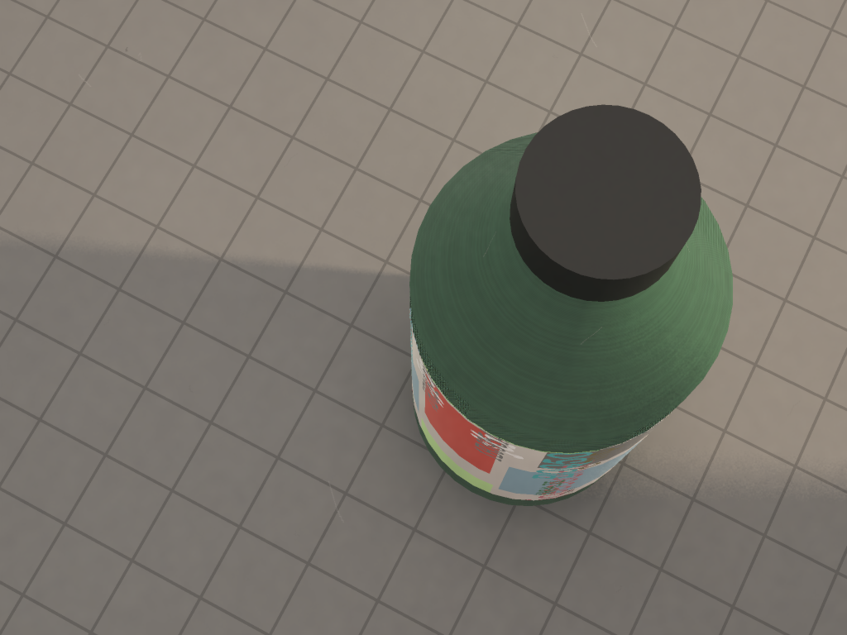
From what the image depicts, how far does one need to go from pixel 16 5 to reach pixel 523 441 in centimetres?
23.9

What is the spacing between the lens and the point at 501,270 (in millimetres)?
222

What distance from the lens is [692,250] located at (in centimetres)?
22.8

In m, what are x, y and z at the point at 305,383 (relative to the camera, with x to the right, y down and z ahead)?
(-0.034, 0.019, 0.361)

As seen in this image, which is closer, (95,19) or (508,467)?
(508,467)

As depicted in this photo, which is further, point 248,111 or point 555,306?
point 248,111

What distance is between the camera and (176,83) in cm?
38.5

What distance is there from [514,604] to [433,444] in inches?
2.06

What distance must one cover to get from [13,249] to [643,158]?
0.760 ft

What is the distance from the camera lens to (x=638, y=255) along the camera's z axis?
19.8 centimetres

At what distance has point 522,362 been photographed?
0.229m

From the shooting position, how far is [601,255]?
0.198 m

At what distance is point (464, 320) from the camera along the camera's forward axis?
234 millimetres

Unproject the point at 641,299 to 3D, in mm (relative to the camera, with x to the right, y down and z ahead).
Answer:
(38, -3, 217)

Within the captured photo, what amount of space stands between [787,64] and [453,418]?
18.8 cm

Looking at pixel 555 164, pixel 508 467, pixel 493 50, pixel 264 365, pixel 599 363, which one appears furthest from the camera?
pixel 493 50

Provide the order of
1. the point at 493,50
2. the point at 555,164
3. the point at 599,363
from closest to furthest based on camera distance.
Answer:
the point at 555,164 → the point at 599,363 → the point at 493,50

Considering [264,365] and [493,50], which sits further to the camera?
[493,50]

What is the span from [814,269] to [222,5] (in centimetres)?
20.0

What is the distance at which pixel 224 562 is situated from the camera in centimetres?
34.8

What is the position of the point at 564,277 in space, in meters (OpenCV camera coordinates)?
(0.023, -0.006, 0.201)

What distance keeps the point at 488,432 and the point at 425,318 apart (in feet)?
0.098

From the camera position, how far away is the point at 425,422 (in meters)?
0.323
